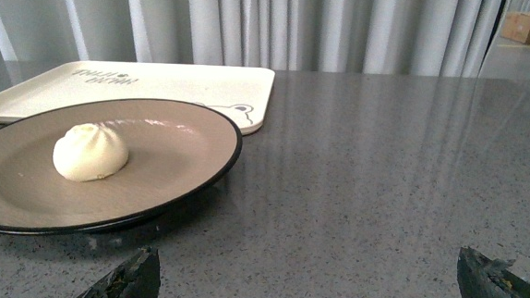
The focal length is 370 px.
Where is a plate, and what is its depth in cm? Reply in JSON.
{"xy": [236, 92], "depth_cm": 57.6}
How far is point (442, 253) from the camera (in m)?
0.272
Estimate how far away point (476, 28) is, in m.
0.658
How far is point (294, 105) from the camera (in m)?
0.542
